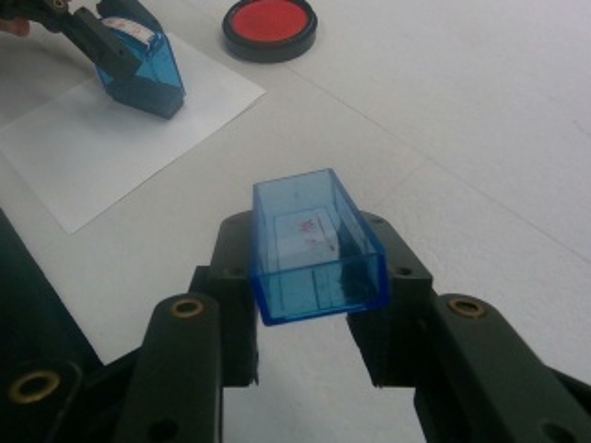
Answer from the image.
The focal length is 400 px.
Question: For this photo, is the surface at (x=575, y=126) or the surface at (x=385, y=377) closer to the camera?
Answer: The surface at (x=385, y=377)

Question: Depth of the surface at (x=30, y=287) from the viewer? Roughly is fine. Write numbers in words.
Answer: Nineteen centimetres

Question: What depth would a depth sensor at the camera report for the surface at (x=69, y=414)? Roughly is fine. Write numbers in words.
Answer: Five centimetres

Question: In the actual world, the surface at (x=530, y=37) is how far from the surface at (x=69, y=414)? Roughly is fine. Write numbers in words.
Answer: Thirty-six centimetres

